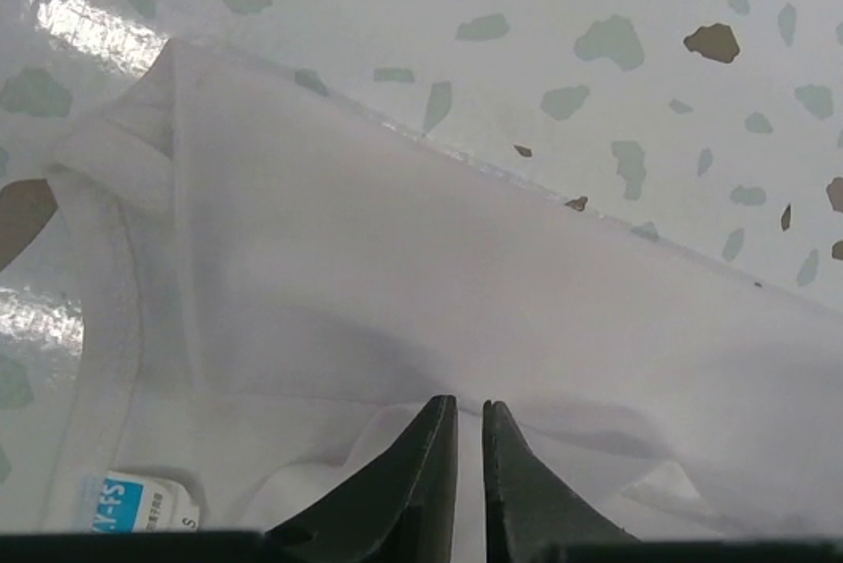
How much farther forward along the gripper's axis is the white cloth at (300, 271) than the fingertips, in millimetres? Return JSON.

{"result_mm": 37}

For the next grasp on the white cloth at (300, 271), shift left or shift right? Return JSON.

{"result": "left"}

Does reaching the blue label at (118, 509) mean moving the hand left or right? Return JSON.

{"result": "left"}

